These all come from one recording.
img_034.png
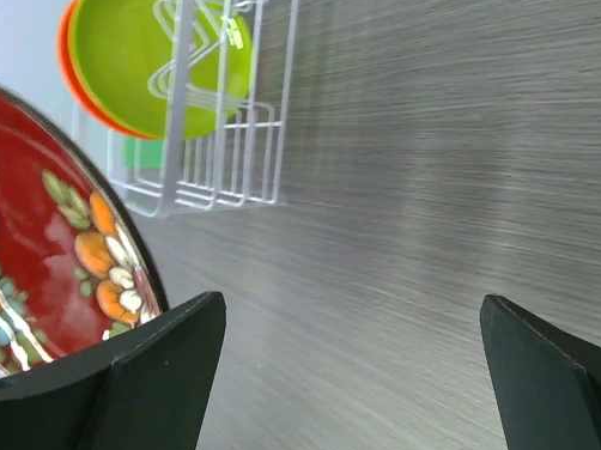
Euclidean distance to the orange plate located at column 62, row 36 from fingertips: 40 centimetres
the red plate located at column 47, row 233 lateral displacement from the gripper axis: 12 centimetres left
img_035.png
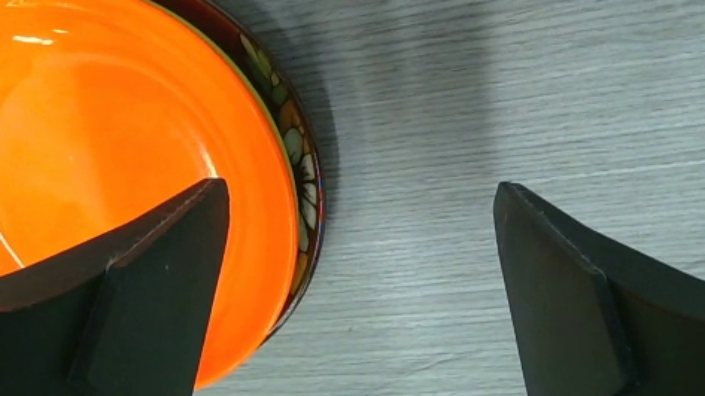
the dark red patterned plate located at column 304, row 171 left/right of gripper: left
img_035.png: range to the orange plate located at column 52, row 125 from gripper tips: 12 centimetres
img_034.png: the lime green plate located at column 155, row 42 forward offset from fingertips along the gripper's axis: 32 centimetres
